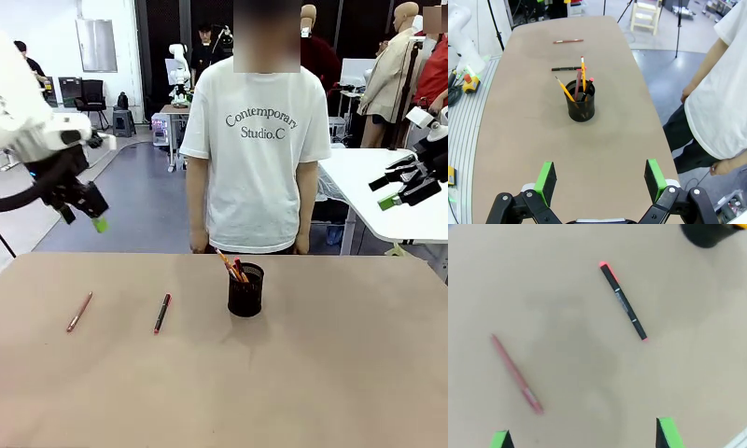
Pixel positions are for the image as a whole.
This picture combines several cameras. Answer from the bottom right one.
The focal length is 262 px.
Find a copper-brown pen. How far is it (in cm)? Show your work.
Position in the image: (515, 374)
Edges: (491, 336), (541, 413)
Apparent span = √((541 - 491)² + (413 - 336)²) = 92 px
Physical span ≈ 14.2 cm
Depth = focal length × physical span / apparent span = 262 × 14.2 / 92 = 40.4 cm
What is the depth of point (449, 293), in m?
0.38
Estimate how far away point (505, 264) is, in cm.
38.0
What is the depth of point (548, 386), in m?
0.40
